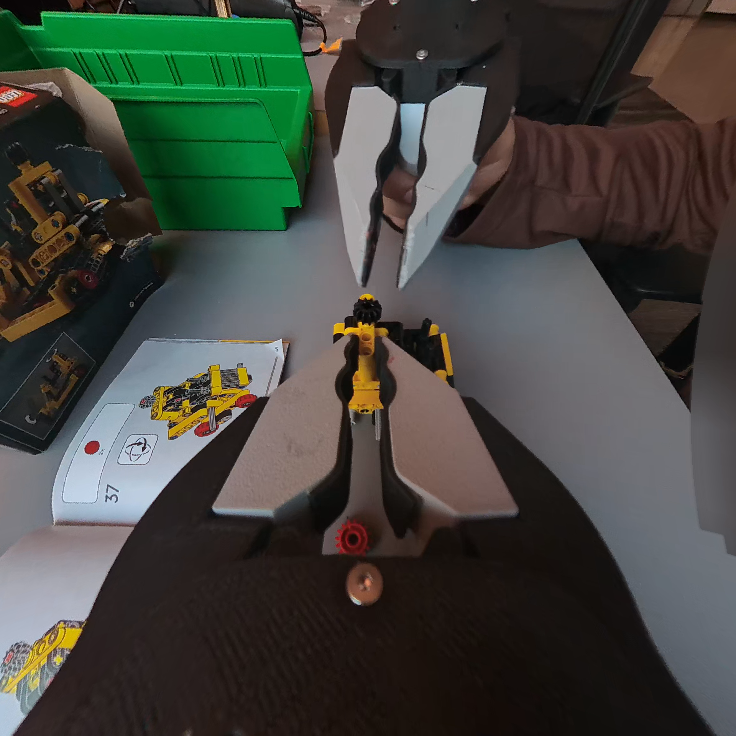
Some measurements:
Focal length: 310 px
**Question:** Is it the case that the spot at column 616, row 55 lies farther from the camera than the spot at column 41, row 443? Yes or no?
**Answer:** Yes

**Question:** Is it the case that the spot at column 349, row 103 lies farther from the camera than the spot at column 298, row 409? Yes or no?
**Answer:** Yes

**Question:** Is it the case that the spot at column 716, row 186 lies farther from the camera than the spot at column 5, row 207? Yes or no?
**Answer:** Yes

